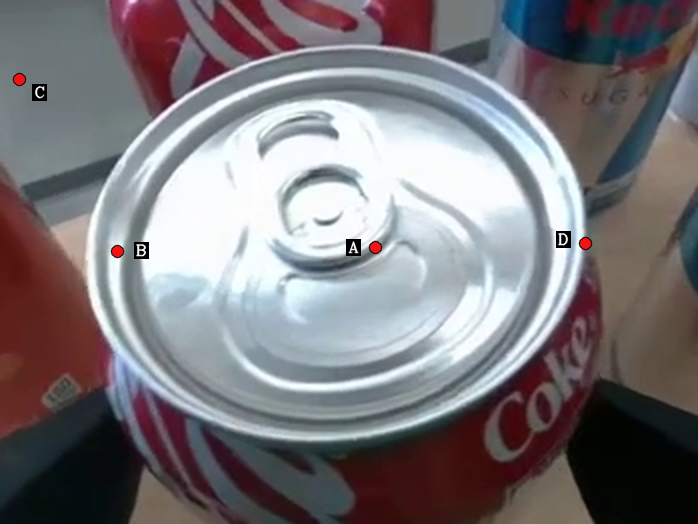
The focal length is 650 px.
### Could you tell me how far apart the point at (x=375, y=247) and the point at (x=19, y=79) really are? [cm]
206.4

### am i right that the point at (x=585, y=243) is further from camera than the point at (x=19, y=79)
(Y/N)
N

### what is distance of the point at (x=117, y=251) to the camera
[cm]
7.2

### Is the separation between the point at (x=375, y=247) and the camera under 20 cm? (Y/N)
Y

